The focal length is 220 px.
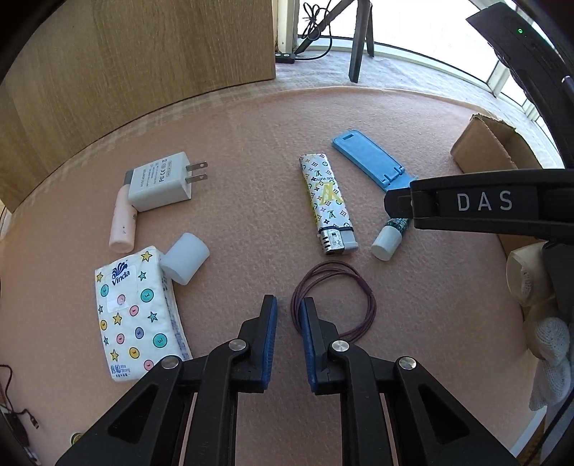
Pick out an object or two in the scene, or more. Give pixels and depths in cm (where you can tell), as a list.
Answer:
- purple hair tie (336,300)
- pink worktop (252,119): 19.2 cm

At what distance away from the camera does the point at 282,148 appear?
0.575 feet

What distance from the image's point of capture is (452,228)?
0.219ft

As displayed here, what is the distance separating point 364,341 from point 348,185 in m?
0.113

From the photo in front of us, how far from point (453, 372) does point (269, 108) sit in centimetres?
29.2

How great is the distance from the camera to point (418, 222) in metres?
0.078

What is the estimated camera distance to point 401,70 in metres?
0.294

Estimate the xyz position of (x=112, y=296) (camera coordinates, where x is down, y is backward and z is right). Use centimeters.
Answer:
(3.0, -9.5, -10.2)

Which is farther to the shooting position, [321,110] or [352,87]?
[352,87]

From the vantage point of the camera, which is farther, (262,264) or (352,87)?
(352,87)

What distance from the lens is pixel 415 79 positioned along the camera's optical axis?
0.944 ft

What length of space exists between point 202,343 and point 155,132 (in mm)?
218

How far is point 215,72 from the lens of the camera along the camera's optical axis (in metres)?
0.201

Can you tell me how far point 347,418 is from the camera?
0.047 metres

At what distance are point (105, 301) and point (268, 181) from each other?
0.460ft

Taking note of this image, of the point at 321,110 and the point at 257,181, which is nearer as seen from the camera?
the point at 257,181

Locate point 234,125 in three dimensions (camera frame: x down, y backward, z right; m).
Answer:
(-0.115, -0.188, -0.052)

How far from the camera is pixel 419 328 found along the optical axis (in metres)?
0.122
